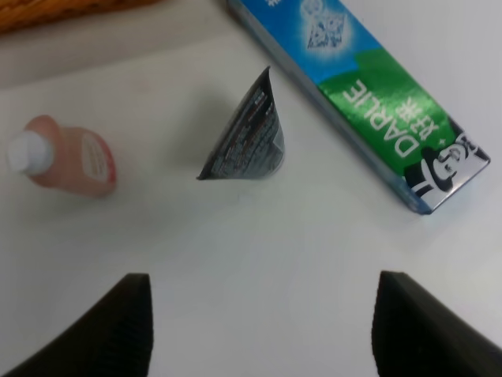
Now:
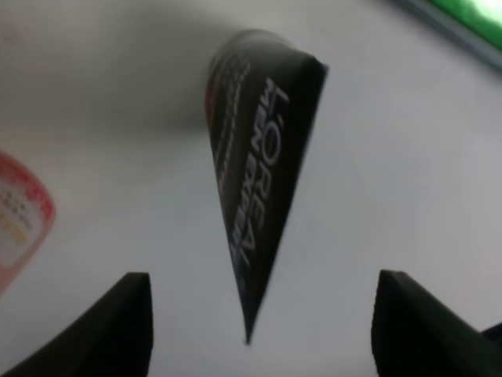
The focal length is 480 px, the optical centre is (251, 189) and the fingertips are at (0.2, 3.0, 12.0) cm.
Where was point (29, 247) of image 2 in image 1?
[97, 180]
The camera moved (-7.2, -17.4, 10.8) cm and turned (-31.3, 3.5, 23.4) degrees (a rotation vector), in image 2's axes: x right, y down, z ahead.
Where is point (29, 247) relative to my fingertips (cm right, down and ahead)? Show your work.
Same point in image 1: (97, 180)
Lens distortion: small
Corrected for the turn = (97, 180) rotated by (31.3, -3.5, -23.4) degrees = (-8, -23)
Disparity in y = -23 - 247 = -270 px
Pixels from centre = -23 - 189 = -212 px
Depth = (focal length * move down - pixels from centre * move ahead) / disparity = (480 * (-17.4) - (-212) * 10.8) / (-270) = (-8352 - (-2289.6)) / (-270) = -6062.4 / (-270) = 22.5 cm
Right of the camera = (x - centre x) * depth / focal length = (29 - 251) * 22.5 / 480 = -10.4 cm
Down from the camera = (y - centre y) * depth / focal length = (247 - 189) * 22.5 / 480 = 2.7 cm
Offset = (right, down, depth) - fingertips = (-10.4, 2.7, 22.5) - (0.2, 3.0, 12.0) = (-10.6, -0.3, 10.5) cm
Between the fingers? no
